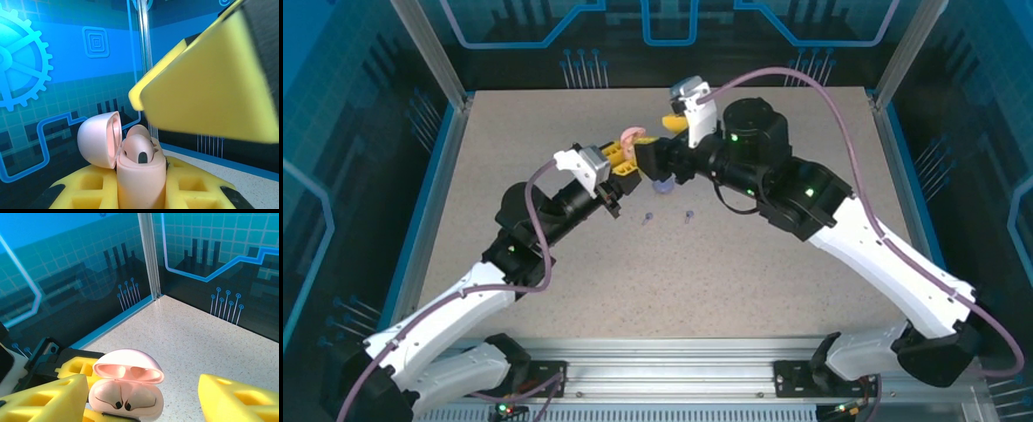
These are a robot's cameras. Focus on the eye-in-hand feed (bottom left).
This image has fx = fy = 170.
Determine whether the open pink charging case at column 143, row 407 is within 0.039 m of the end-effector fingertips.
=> yes
